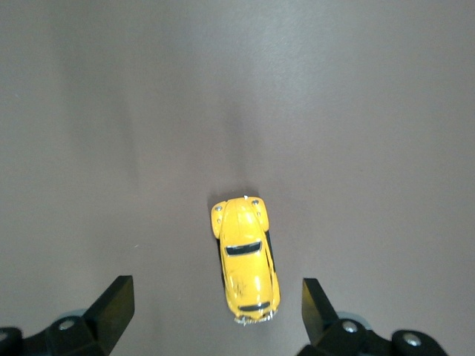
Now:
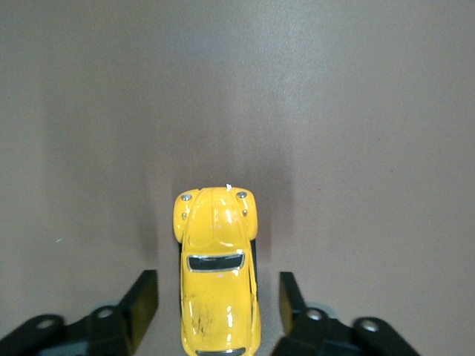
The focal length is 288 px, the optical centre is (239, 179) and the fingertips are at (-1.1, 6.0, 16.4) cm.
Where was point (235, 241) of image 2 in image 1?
[254, 233]
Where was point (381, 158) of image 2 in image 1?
[351, 162]
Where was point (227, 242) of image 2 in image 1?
[249, 235]
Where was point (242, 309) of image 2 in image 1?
[264, 277]
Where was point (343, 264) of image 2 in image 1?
[332, 241]
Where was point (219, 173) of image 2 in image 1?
[238, 187]
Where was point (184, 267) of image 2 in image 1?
[223, 254]
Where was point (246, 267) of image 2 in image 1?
[263, 250]
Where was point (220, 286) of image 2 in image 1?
[248, 264]
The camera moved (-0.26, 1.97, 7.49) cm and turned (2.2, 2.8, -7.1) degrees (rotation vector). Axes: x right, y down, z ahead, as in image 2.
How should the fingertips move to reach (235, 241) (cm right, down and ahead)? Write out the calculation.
In image 1: (254, 233)
Lens distortion: small
Without the rotation = (254, 233) rotated by (-2.2, -2.8, 7.1) degrees = (232, 245)
Parallax in y = 245 - 241 = 4 px, too small to triangulate
Depth by eye: about 14.6 cm
Right of the camera = (x - centre x) * depth / focal length = (235 - 239) * 14.6 / 288 = -0.2 cm
Down from the camera = (y - centre y) * depth / focal length = (241 - 179) * 14.6 / 288 = 3.1 cm
From the fingertips = (right, down, depth) - fingertips = (-0.2, 3.1, 14.6) - (-1.1, 6.0, 16.4) = (0.9, -2.9, -1.8) cm
Between the fingers? no
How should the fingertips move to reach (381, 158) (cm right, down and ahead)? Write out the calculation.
In image 1: (351, 162)
Lens distortion: small
Without the rotation = (351, 162) rotated by (-2.2, -2.8, 7.1) degrees = (336, 186)
Parallax in x = 336 - 381 = -45 px
Pixels from centre = 336 - 239 = 97 px
Depth = (focal length * move right - pixels from centre * move ahead) / parallax = (288 * (-0.26) - 97 * 7.49) / (-45) = (-74.88 - 726.53) / (-45) = -801.41 / (-45) = 17.8 cm
Right of the camera = (x - centre x) * depth / focal length = (381 - 239) * 17.8 / 288 = 8.8 cm
Down from the camera = (y - centre y) * depth / focal length = (158 - 179) * 17.8 / 288 = -1.3 cm
From the fingertips = (right, down, depth) - fingertips = (8.8, -1.3, 17.8) - (-1.1, 6.0, 16.4) = (9.9, -7.3, 1.4) cm
Between the fingers? no
